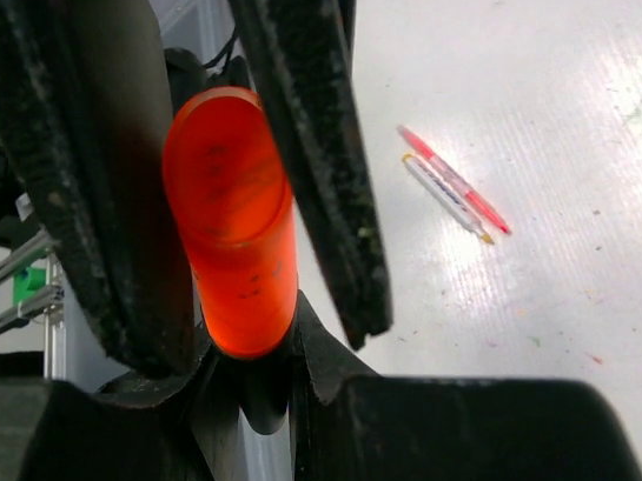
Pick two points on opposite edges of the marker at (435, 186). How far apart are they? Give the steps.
Real span ~ 11.3 cm
Edges: (404, 155), (491, 243)
Span in pixels = sqrt((491 - 404)**2 + (243 - 155)**2) = 124 px
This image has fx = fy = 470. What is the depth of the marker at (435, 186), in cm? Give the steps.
Depth = focal length * real span / span in pixels = 470 * 11.3 / 124 = 42.8 cm
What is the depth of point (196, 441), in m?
0.051
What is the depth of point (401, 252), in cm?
42.5
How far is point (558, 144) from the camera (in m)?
0.353
